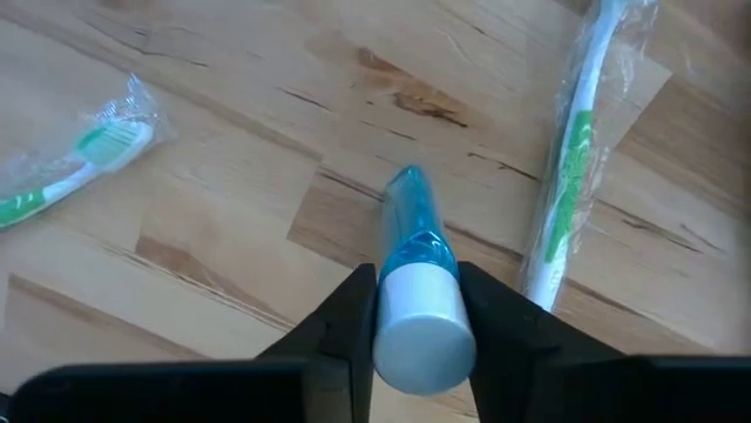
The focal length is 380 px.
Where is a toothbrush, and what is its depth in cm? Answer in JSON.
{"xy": [546, 270], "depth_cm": 16.3}
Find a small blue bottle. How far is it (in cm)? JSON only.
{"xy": [424, 347], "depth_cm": 7.6}
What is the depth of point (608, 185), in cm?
15.3
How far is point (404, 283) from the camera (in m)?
0.085
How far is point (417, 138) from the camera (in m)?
0.152
